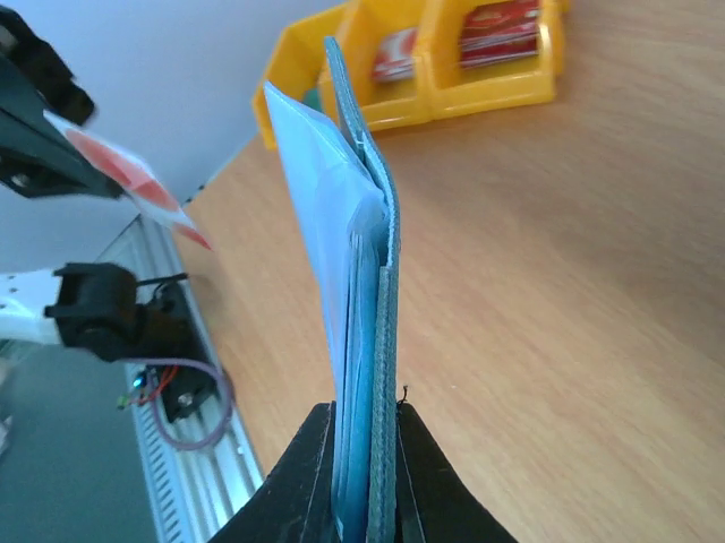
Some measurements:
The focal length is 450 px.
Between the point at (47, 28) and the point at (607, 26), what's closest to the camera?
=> point at (607, 26)
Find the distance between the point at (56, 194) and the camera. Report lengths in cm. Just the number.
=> 24.6
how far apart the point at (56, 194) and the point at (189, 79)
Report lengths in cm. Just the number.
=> 50.1
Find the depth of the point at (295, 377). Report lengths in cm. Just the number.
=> 44.5
